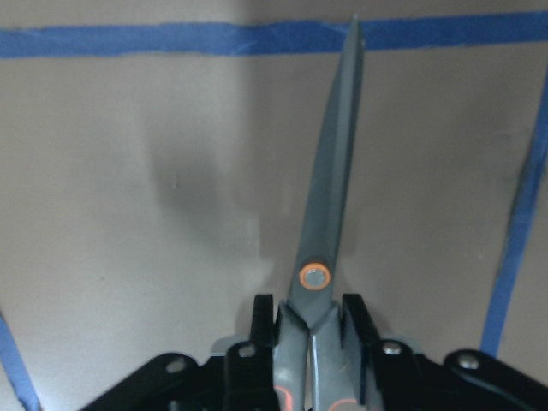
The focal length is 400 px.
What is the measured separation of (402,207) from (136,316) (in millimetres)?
137

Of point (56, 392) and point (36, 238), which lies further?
point (56, 392)

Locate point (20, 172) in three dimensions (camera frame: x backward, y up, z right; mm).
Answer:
(-165, 13, -108)

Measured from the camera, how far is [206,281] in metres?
0.188

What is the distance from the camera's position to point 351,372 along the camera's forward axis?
140 millimetres

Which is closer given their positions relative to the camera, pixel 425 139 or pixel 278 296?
pixel 425 139

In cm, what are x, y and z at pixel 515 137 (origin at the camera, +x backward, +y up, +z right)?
(-16.6, 2.8, 10.0)

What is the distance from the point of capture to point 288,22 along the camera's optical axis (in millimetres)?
148

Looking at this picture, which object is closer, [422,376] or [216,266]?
[422,376]

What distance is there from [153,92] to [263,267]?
9.0cm

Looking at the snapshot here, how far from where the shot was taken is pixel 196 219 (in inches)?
6.91

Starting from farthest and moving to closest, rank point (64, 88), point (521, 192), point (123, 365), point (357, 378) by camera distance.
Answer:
point (123, 365) > point (521, 192) > point (64, 88) > point (357, 378)

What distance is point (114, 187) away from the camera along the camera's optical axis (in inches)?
6.70

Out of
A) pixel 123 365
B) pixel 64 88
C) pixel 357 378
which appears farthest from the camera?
pixel 123 365

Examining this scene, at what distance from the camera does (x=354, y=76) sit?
142mm

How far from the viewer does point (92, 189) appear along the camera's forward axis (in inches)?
6.69

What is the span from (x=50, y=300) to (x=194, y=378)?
119 mm

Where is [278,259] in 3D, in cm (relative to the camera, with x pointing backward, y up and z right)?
(-18.5, -2.6, 0.0)

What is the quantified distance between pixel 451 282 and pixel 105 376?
0.182 metres

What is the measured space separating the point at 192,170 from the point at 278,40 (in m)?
0.063

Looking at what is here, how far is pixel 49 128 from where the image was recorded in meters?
0.159

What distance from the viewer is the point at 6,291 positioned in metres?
0.186

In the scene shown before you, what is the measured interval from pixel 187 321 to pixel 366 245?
9.4cm
